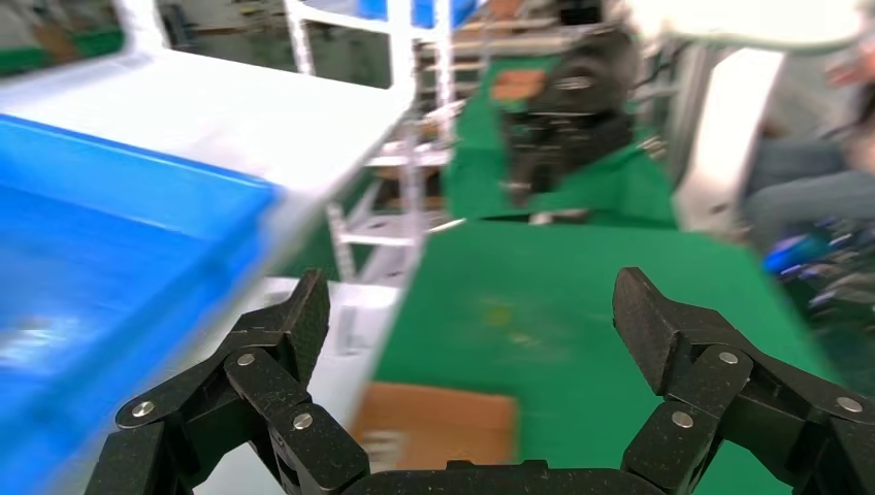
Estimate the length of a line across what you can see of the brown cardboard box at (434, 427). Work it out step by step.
Actual size ~ 19.3 cm
Edge pixels: (353, 427), (515, 427)
Size in the image = 515 - 353 = 162 px
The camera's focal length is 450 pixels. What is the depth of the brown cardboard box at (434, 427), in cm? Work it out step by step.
Distance = focal length * actual size / size in the image = 450 * 19.3 / 162 = 53.6 cm
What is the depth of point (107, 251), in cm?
36.4
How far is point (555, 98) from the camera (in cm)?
35.5
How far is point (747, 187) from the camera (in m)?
1.854
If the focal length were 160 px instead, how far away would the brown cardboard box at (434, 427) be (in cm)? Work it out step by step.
Distance = focal length * actual size / size in the image = 160 * 19.3 / 162 = 19.1 cm
